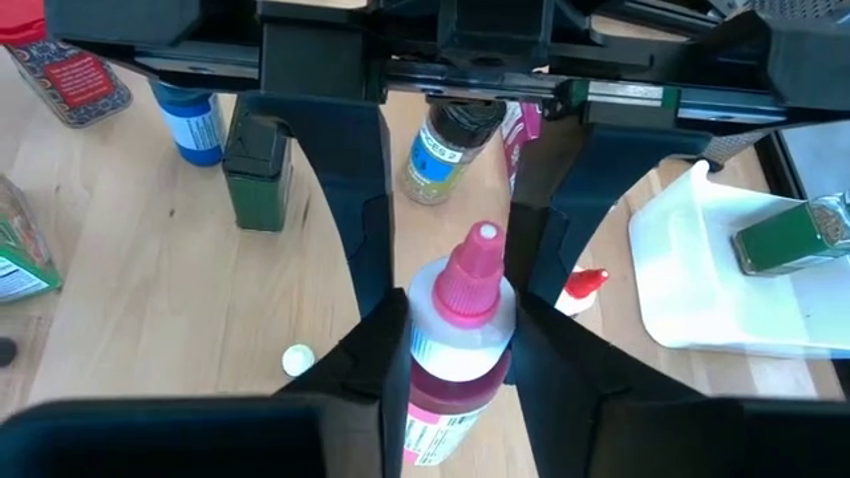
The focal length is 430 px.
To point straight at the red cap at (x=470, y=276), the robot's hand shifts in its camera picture up.
